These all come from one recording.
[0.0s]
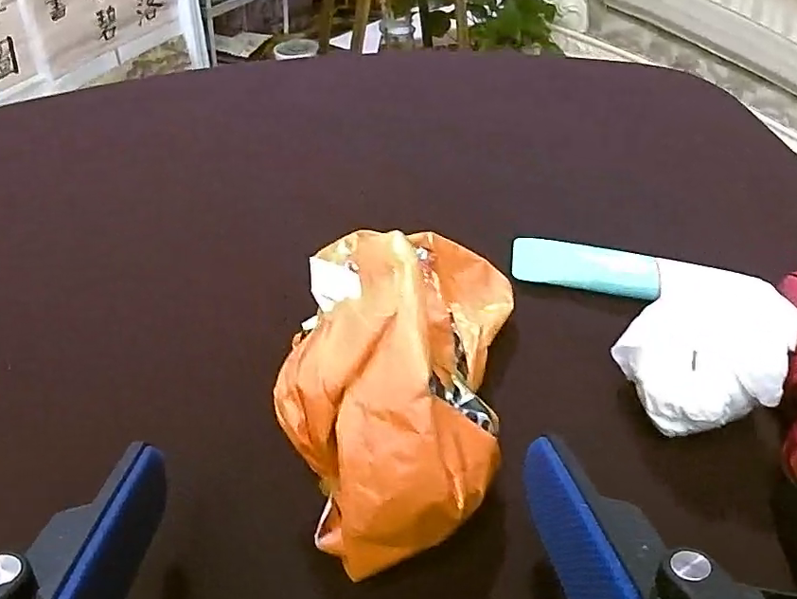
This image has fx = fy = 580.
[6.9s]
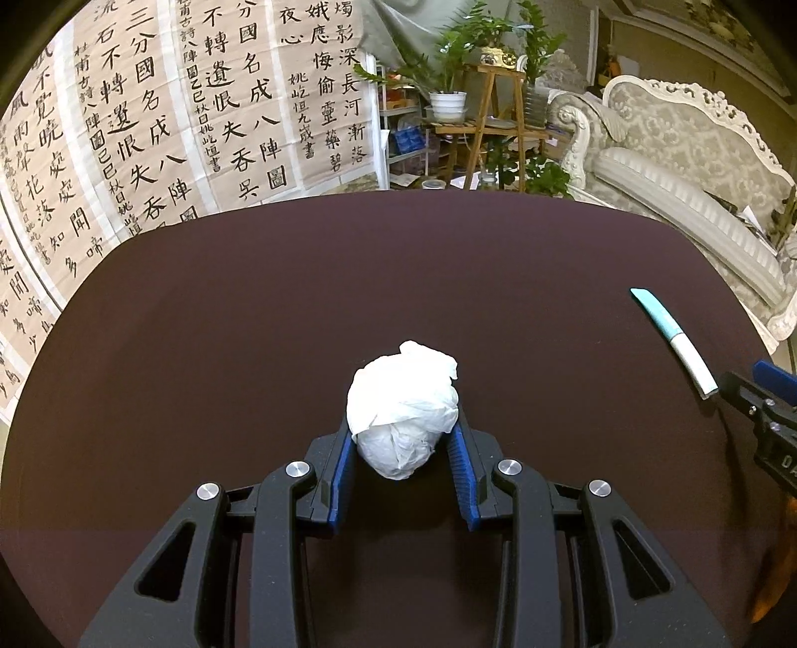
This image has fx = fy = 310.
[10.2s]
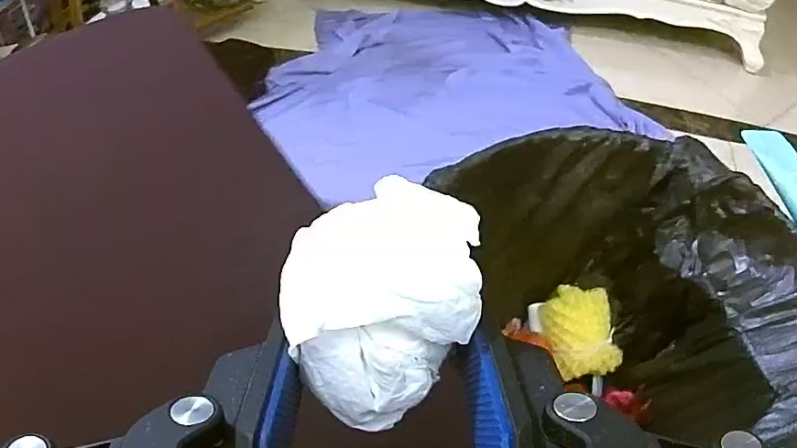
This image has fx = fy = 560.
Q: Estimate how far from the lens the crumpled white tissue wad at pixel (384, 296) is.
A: 9.5 cm
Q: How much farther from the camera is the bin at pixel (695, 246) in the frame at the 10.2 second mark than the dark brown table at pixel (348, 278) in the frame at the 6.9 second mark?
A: 14.3 cm
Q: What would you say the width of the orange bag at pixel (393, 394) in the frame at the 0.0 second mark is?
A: 4.8 cm
